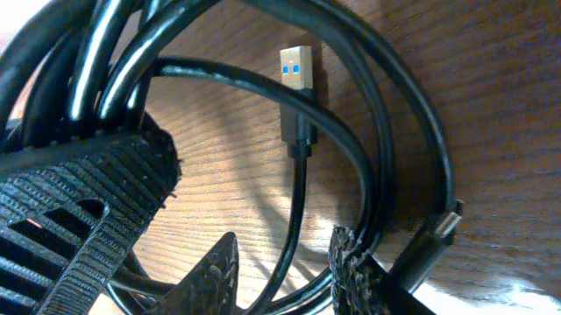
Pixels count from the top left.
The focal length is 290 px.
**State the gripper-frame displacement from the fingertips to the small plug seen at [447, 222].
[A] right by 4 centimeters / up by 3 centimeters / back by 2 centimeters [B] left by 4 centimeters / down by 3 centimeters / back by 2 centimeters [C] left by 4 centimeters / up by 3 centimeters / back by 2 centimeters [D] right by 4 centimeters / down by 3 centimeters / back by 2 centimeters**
[A]

